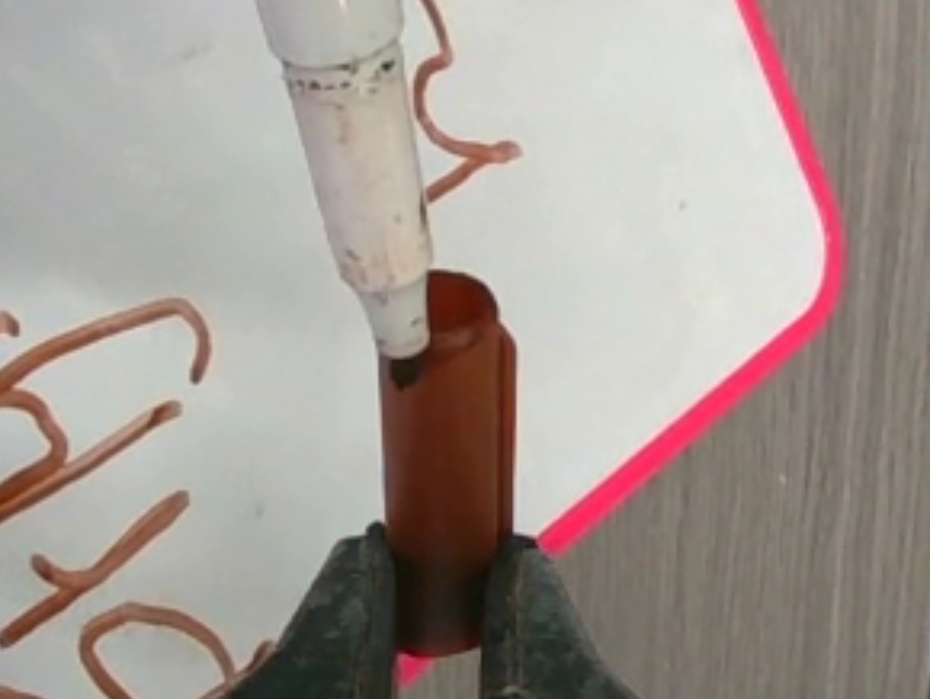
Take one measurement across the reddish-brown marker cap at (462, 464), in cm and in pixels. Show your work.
Physical size ~ 1.2 cm
Edges: (386, 464), (514, 464)
Size in pixels = 514 - 386 = 128 px
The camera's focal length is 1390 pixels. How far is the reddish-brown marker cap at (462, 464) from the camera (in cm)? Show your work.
Depth = focal length * physical size / size in pixels = 1390 * 1.2 / 128 = 13.0 cm
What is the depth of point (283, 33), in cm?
9.3
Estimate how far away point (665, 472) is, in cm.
39.3
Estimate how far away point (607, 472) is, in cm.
29.4
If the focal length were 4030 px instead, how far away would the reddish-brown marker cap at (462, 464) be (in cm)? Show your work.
Depth = focal length * physical size / size in pixels = 4030 * 1.2 / 128 = 37.8 cm
